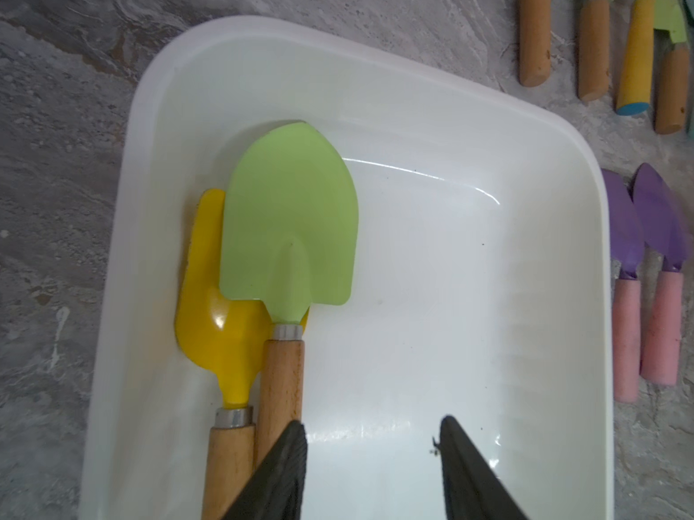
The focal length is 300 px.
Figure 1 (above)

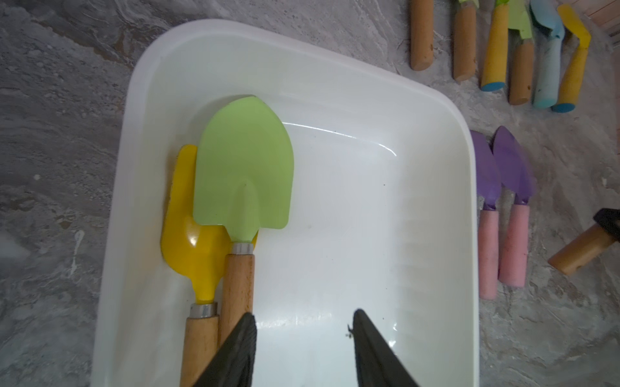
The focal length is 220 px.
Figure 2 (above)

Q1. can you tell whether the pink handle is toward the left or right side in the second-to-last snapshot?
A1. right

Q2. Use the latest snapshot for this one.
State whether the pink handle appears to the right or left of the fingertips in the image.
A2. right

